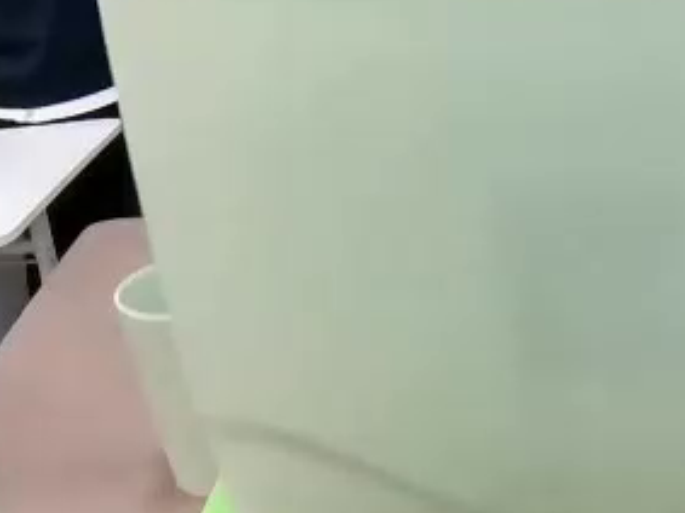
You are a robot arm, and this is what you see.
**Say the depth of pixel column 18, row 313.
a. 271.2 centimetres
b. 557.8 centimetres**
a

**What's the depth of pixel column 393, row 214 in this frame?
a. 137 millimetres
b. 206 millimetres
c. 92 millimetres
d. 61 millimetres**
d

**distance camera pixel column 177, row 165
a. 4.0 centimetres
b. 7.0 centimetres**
b

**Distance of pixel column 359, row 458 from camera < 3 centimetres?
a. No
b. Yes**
a

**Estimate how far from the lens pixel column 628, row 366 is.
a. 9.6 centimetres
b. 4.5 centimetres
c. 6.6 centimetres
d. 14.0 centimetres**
c

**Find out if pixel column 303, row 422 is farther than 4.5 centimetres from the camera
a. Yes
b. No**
a

